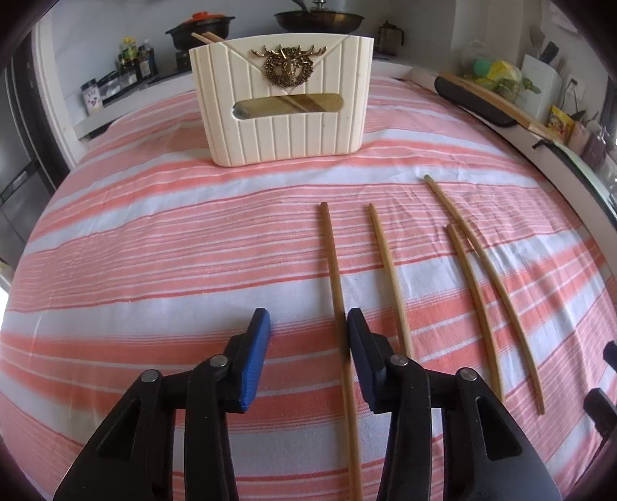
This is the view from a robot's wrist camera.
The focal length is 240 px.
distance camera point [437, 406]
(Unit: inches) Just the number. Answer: 2.4
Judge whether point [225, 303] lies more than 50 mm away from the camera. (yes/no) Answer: Yes.
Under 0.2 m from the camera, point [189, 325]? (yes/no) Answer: Yes.
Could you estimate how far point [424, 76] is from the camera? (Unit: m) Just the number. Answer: 0.467
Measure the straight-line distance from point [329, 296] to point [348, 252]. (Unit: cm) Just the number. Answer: 3.4
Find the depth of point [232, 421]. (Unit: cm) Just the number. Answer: 9.1
